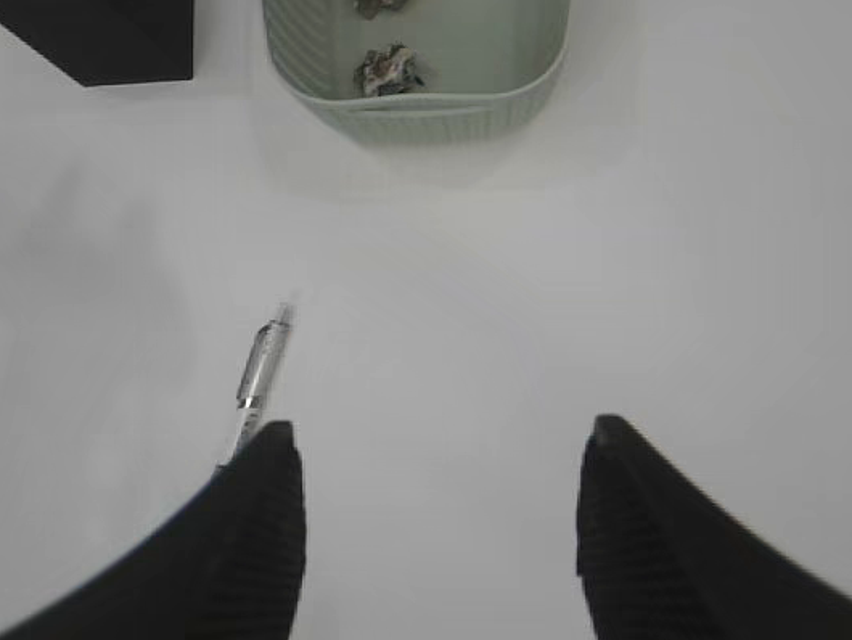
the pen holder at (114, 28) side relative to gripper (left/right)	Left
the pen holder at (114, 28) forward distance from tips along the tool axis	34.8 centimetres
